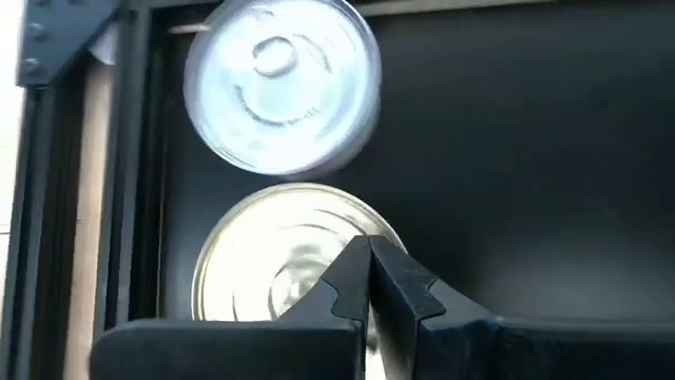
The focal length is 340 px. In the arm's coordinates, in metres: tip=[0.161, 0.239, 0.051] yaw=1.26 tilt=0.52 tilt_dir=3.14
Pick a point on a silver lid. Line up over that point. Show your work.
Silver lid: pixel (281, 86)
Spot straight below the gripper: (380, 250)
Error right in the image ~ -0.036 m
Error up in the image ~ 0.066 m
Image right, in the arm's axes = (cos(yaw), sin(yaw)) = (cos(1.26), sin(1.26)) = (0.306, 0.952)
Image up, in the arm's axes = (-sin(yaw), cos(yaw)) = (-0.952, 0.306)
Move = error right * image right + error up * image up = -0.036 * (0.306, 0.952) + 0.066 * (-0.952, 0.306) = (-0.074, -0.014) m
Goal = tip + move = (0.161, 0.239) + (-0.074, -0.014) = (0.087, 0.225) m
Length of the move = sqrt((-0.074)**2 + (-0.014)**2) = 0.075 m
Already lined up (within 0.02 m)? 0.075 >= 0.02, so no
